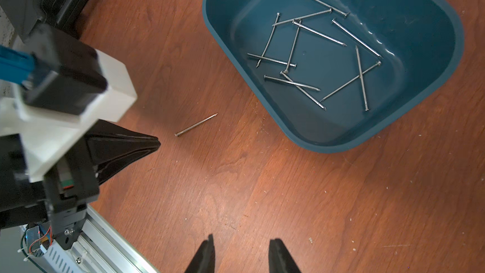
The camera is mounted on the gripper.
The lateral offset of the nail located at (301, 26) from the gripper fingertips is 2.9in to the right.
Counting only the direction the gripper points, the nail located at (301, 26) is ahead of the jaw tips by 8.8in.
